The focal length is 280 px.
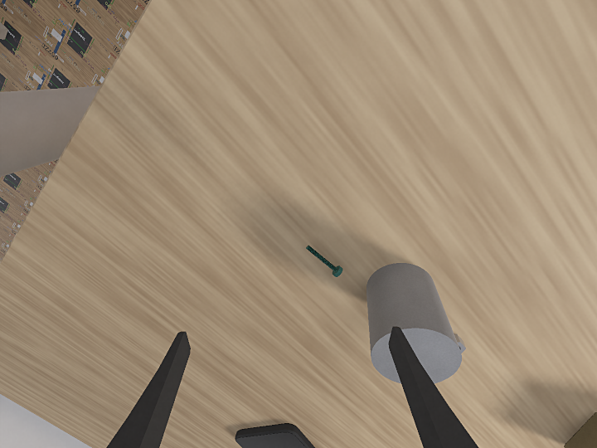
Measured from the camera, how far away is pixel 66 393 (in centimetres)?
32.9

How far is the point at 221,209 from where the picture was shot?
0.581 feet

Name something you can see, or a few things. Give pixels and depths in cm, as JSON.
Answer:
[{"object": "bolt", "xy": [335, 269], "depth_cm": 17.9}, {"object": "cylinder", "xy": [417, 318], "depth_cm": 13.5}]

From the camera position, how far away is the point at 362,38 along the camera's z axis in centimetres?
12.4

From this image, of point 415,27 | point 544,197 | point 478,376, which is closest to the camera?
point 415,27

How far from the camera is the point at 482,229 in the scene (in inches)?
6.14

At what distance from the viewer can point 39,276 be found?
0.237m

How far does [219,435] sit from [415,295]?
299mm

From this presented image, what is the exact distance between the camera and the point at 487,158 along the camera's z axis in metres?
0.139

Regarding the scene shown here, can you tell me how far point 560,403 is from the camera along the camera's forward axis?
209 mm

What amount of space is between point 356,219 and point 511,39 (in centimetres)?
10.3

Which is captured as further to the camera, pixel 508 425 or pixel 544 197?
pixel 508 425

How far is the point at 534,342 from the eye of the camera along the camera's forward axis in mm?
186

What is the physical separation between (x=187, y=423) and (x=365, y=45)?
386 mm

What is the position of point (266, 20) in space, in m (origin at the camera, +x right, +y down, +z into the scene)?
(-0.014, -0.091, 0.127)

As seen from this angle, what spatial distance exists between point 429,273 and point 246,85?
14.9 cm

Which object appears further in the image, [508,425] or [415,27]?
[508,425]

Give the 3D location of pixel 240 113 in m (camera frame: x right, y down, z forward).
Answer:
(-0.030, -0.058, 0.148)
